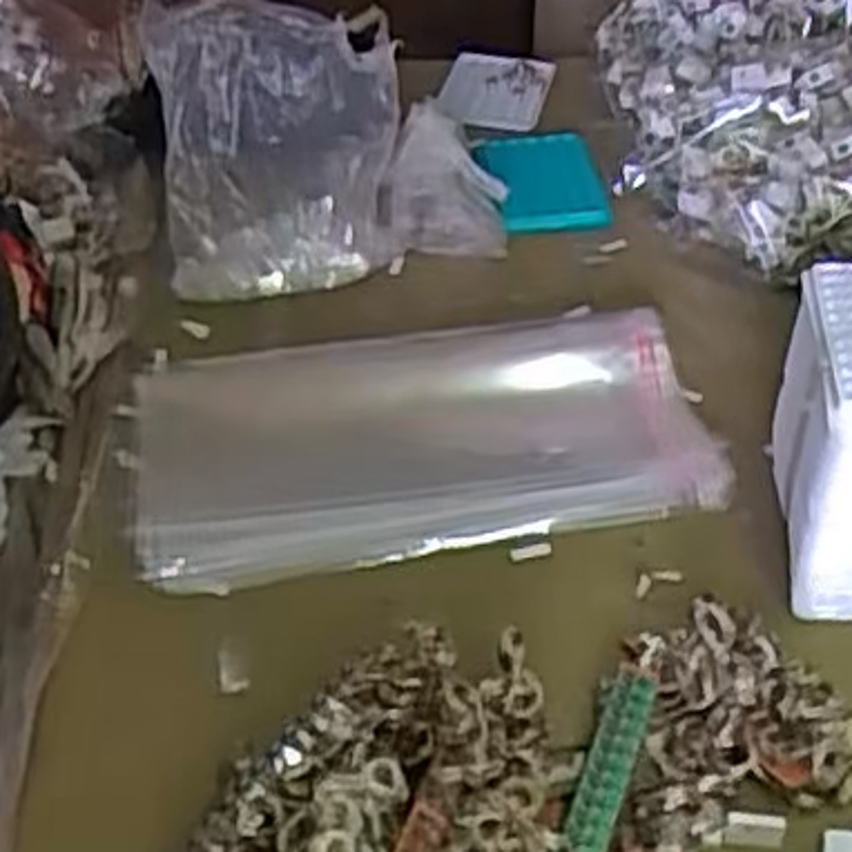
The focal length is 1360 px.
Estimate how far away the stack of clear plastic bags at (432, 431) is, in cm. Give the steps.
Edges: (134, 518), (722, 446)
Real size ~ 36.3 cm
Size in the image = sqrt((722 - 134)**2 + (518 - 446)**2) = 592 px
Distance = focal length * real size / size in the image = 1360 * 36.3 / 592 = 83.4 cm
